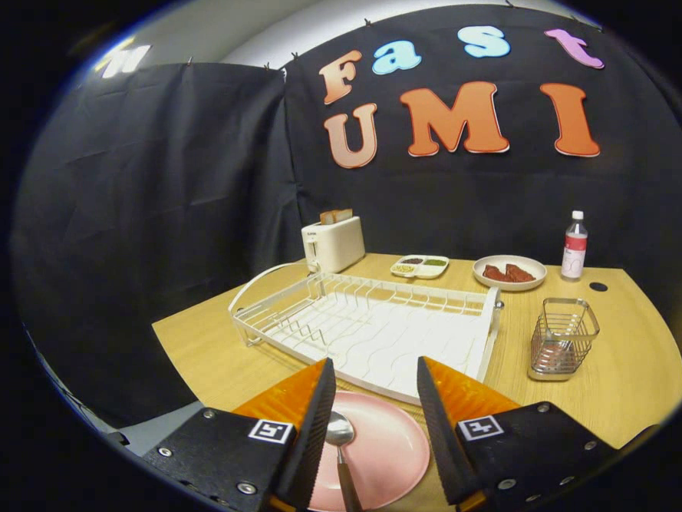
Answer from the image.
**Question:** Where along the depth axis is the spoon near [341, 440], counting from the camera? (in cm)
**Answer:** 19.9 centimeters

**Question:** In this picture, how far from the camera is the surface at [501, 229]? (in cm)
**Answer:** 69.1 centimeters

**Question:** How far does the dish rack near [365, 325] sit from the surface at [190, 304]? (in cm)
**Answer:** 94.6 centimeters

